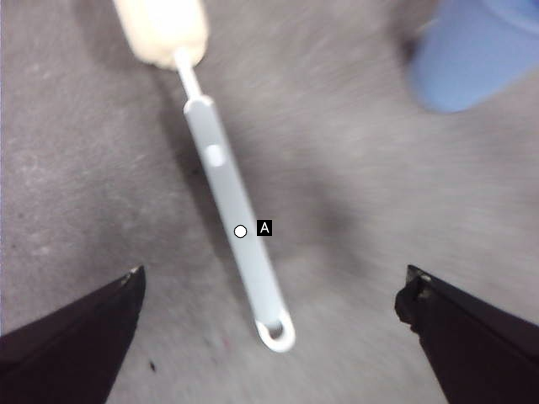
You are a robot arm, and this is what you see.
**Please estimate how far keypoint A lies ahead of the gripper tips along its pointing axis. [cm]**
Approximately 11.3 cm.

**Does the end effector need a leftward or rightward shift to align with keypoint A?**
Left, no doubt.

